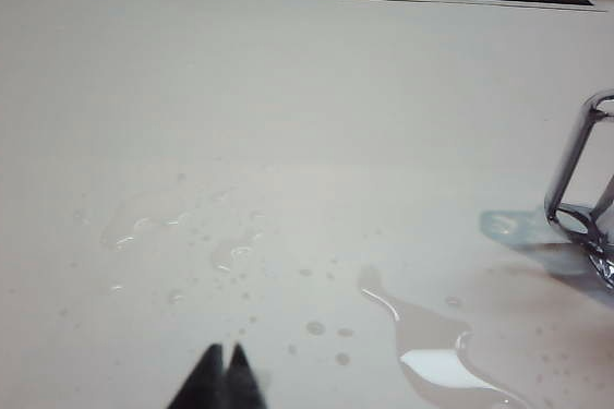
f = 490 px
Relative to the jaws, the side-to-side position of the puddle is 3.3 inches right.
To be level with the puddle, the gripper must still advance 3.7 inches.
